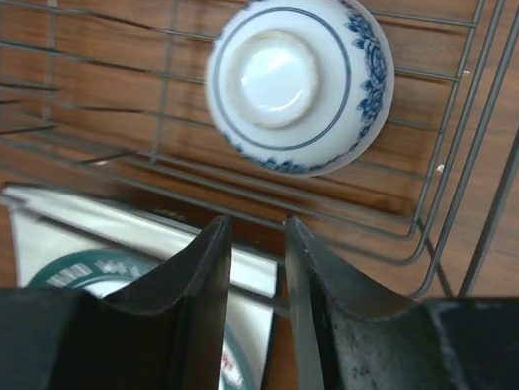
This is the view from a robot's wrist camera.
From the bowl at (x=299, y=70), in which camera directions and by how much does the round lettered-rim plate at (x=100, y=271) lie? Left/right, up/down, forward/back please. Use metres.
Answer: left 0.130 metres, then down 0.119 metres, then forward 0.074 metres
Looking at the gripper camera image, is the bowl at (x=299, y=70) wider than 0.063 metres? True or false?
Answer: true
